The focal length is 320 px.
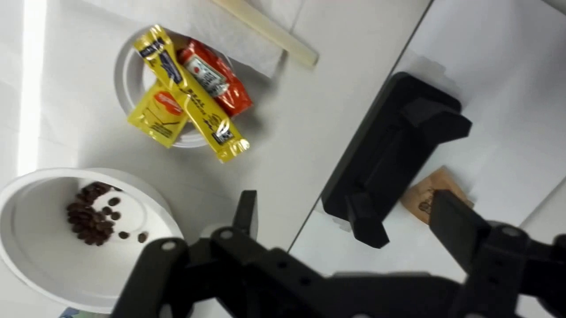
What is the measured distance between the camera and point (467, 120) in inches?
8.70

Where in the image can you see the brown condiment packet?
(422, 199)

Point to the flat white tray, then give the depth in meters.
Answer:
(491,145), 0.285 meters

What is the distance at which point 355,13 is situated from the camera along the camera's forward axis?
0.237 m

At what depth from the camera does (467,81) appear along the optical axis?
0.259 meters

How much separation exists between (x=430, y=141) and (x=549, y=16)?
0.430ft

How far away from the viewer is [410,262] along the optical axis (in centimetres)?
34.6

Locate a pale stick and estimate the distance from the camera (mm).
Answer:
[269, 31], 236 mm

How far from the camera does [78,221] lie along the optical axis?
30.9 centimetres

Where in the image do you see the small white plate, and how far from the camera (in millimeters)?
[120,81], 257 millimeters

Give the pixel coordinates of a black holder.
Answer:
(384, 164)

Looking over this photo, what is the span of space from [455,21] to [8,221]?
0.378 metres

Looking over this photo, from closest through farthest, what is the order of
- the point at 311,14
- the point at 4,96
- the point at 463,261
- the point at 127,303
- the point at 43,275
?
the point at 127,303
the point at 463,261
the point at 311,14
the point at 4,96
the point at 43,275

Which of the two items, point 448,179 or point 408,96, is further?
point 448,179

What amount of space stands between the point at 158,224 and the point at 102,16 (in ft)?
0.613

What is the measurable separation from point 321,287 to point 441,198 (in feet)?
0.303

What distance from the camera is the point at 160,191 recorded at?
0.304m

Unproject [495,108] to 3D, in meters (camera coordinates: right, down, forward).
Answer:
(0.174, -0.044, 0.269)

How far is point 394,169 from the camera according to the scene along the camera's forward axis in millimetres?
274

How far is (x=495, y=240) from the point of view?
0.109 metres

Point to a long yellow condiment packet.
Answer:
[201,106]

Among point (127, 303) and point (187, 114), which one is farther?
point (187, 114)

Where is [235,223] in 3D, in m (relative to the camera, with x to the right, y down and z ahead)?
(-0.019, 0.024, 0.126)
